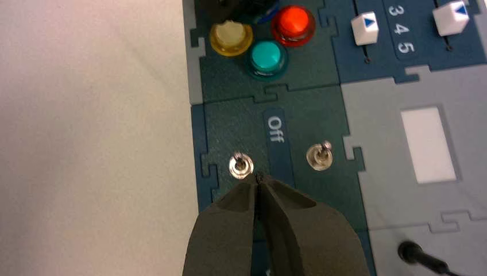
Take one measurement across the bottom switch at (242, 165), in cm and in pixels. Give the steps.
True size ≈ 1.8 cm
Edge pixels: (228, 165), (254, 165)
Apparent size = 254 - 228 = 26 px
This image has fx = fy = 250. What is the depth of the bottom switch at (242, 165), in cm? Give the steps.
Depth = focal length × true size / apparent size = 250 × 1.8 / 26 = 17.3 cm
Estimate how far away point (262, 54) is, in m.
0.175
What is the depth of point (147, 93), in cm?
28.4
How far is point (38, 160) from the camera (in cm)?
28.4
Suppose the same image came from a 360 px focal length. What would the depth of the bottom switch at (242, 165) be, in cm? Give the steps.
Depth = focal length × true size / apparent size = 360 × 1.8 / 26 = 24.9 cm
